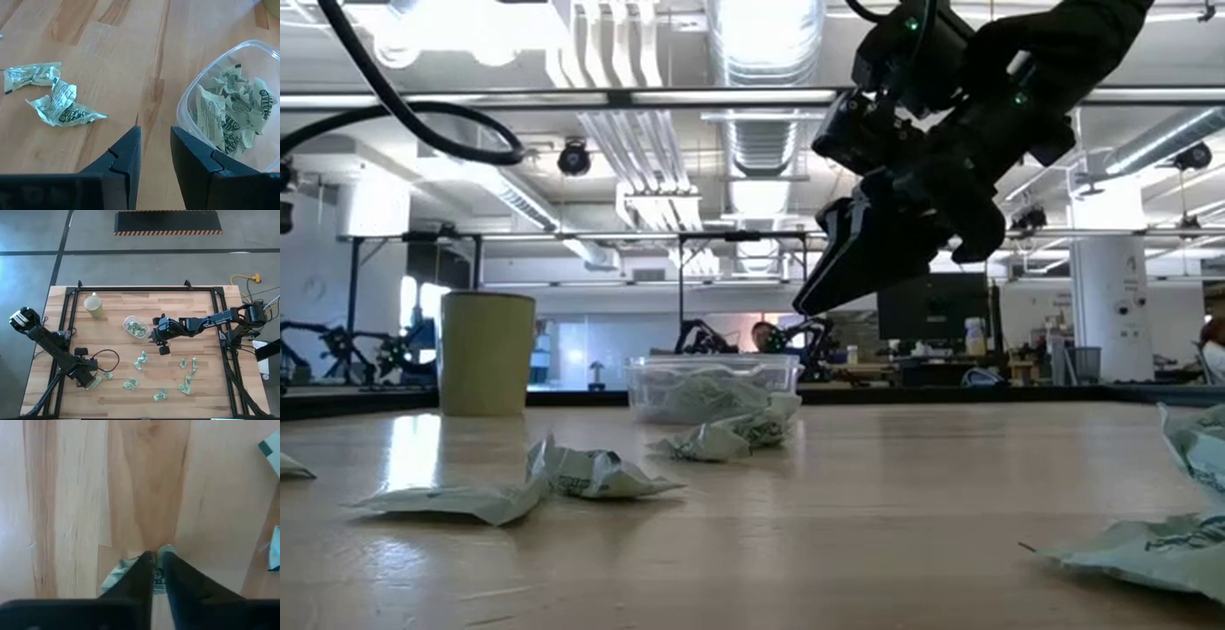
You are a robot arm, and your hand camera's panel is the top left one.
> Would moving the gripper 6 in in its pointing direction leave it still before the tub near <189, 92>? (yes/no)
no
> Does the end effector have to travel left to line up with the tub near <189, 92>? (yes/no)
no
